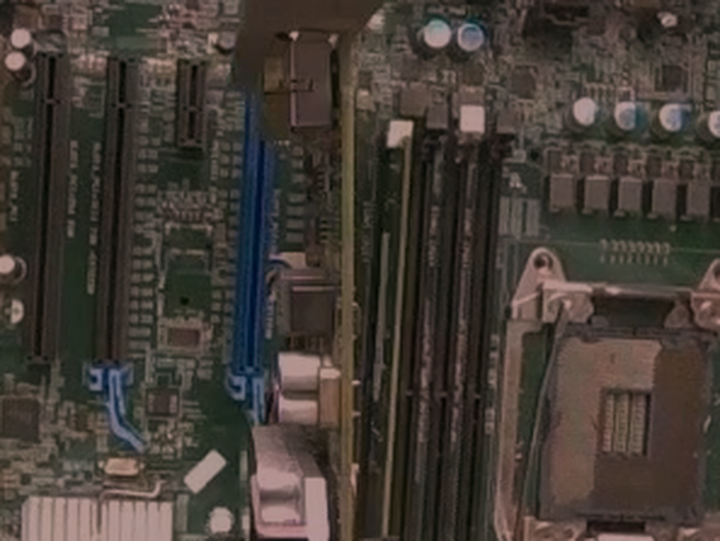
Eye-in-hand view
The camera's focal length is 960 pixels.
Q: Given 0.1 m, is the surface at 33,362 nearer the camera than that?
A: No.
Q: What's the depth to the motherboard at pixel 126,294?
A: 0.274 m.
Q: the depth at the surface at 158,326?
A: 0.278 m.
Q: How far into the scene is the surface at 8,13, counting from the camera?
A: 0.269 m.
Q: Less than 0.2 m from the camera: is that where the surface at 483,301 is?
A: No.
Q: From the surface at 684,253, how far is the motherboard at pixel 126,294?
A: 0.169 m.
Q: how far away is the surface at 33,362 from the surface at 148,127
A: 0.077 m.
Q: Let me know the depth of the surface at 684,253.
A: 0.303 m.
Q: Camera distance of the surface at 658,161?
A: 0.300 m.
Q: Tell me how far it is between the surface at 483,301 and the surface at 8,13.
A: 0.164 m.
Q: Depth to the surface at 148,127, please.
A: 0.277 m.
